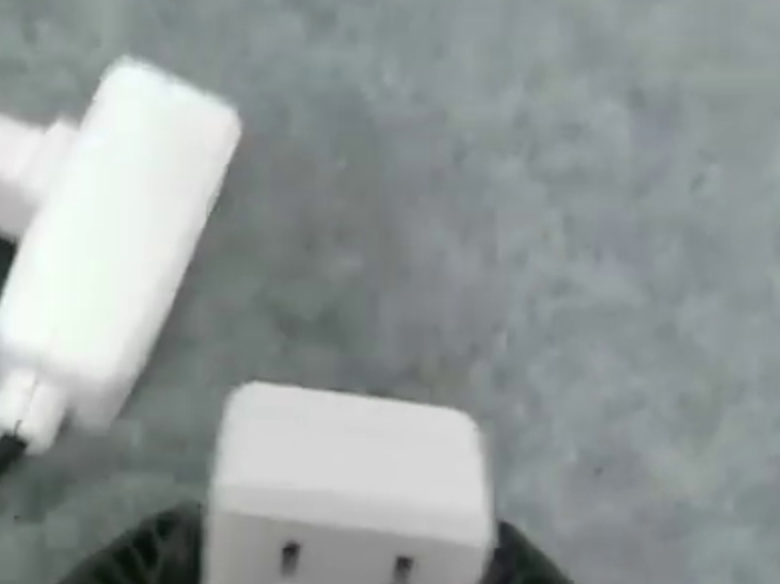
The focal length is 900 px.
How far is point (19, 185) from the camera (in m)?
0.13
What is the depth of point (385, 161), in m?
0.19
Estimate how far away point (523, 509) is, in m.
0.18
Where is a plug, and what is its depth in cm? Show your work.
Location: (113, 233)
Endpoints: (24, 439), (178, 80)
Apparent size = √((178 − 24)² + (439 − 80)²) = 391 px
True size ≈ 6.0 cm
Depth = focal length × true size ÷ apparent size = 900 × 6.0 ÷ 391 = 13.8 cm
